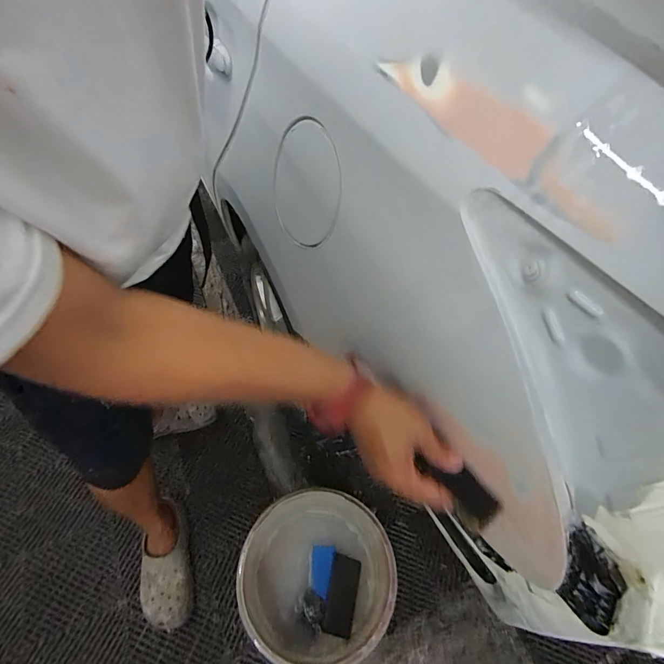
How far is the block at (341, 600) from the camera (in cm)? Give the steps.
Endpoints: (348, 556), (334, 636)
Physical span ≈ 17.7 cm
Span in pixels = √((348 − 334)² + (636 − 556)²) = 81 px
Focal length ≈ 390 px
Distance from the camera = focal length × physical span ÷ span in pixels = 390 × 17.7 ÷ 81 = 85.2 cm
